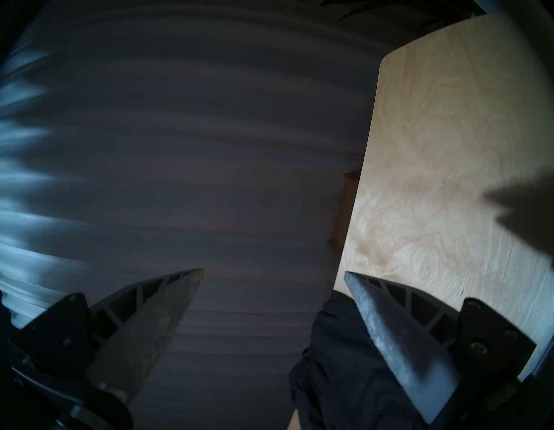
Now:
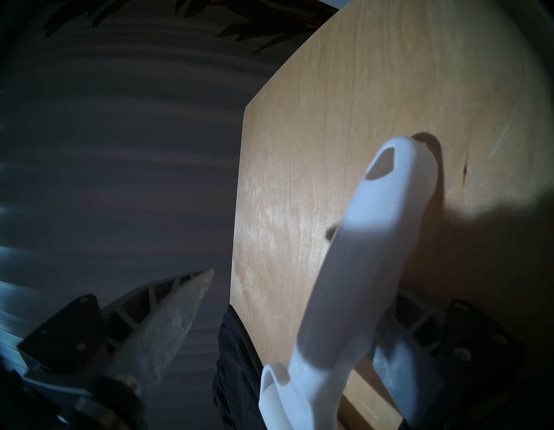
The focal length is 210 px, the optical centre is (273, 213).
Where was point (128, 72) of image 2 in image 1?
[200, 34]
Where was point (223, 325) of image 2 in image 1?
[328, 314]
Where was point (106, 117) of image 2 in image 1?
[176, 81]
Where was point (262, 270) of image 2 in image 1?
[460, 246]
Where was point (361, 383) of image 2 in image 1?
out of view
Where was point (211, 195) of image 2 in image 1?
[282, 172]
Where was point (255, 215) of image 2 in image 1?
[436, 178]
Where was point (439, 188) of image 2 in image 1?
moved
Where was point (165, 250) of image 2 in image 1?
[229, 227]
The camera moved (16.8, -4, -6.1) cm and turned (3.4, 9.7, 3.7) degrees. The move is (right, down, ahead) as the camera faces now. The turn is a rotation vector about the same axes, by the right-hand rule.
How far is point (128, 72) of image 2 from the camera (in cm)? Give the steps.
In image 1: (200, 34)
Lens distortion: too large to triangulate
Depth ≈ 75.5 cm
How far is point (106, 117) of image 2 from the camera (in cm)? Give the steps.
In image 1: (176, 81)
Lens distortion: too large to triangulate
Depth ≈ 77.6 cm
